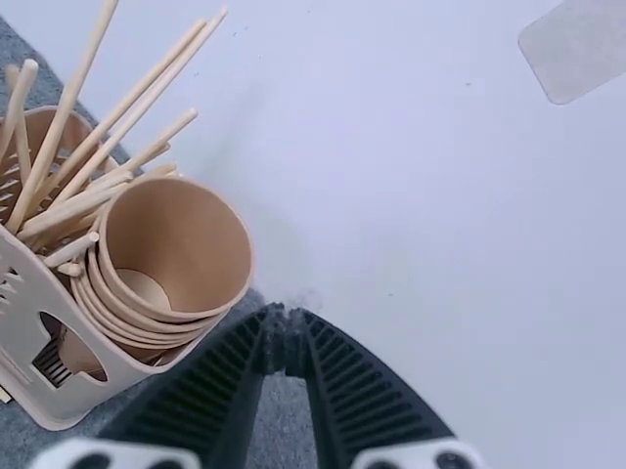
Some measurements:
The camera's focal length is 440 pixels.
[request] How far away does the spot at pixel (22, 303) sit from the point where this was shot? A rough figure will do. Tell me briefly.
[reply] 23 cm.
[request] What's the camera's distance to the spot at pixel (571, 51)? A rough figure will do. Tell me briefly.
[reply] It's roughly 29 cm from the lens.
[request] Judging from the image, how far is the spot at pixel (81, 325) from the spot at pixel (144, 205)? A rough figure will do. Tell me briefly.
[reply] Estimated: 6 cm.
